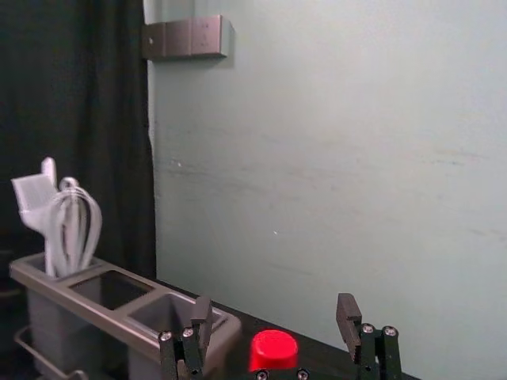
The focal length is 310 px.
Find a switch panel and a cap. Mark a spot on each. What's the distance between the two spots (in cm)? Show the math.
Switch panel: pixel (184, 38), depth ≈ 79.2 cm
Cap: pixel (273, 350), depth ≈ 19.8 cm
Offset in the image plane ≈ 52.6 cm
Depth offset = 79.2 − 19.8 = 59.4 cm
Straight-line distance = √(offset in the image plane² + depth offset²) = √(52.6² + 59.4²) = 79.3 cm
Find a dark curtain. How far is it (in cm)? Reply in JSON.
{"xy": [72, 104], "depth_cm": 79.7}
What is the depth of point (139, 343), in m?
0.216
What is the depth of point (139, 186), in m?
0.929
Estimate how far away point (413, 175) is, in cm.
63.9
